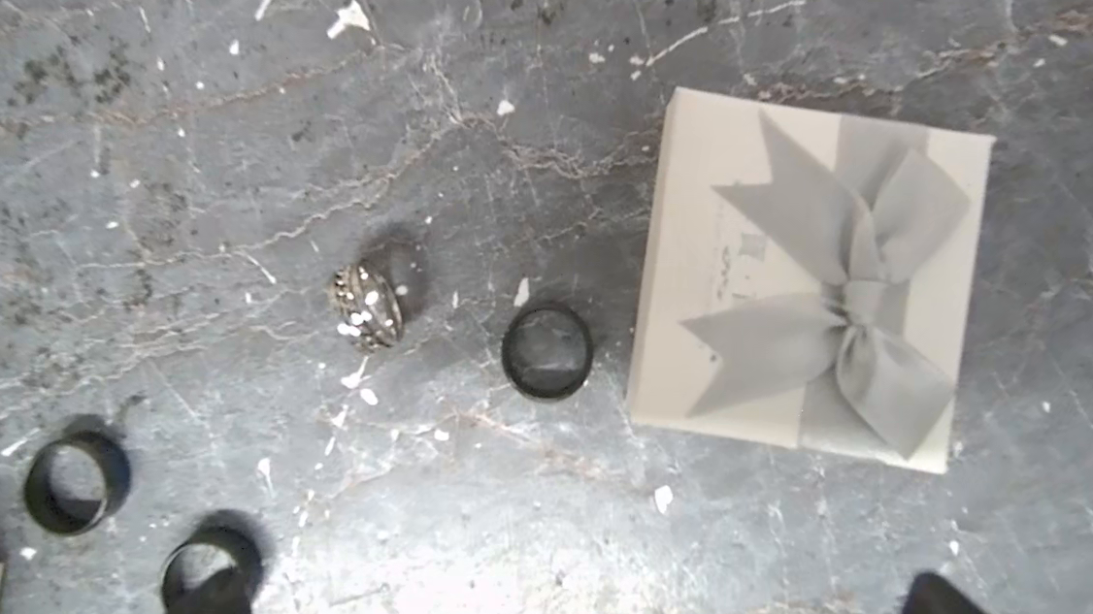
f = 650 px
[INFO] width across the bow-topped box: 76 millimeters
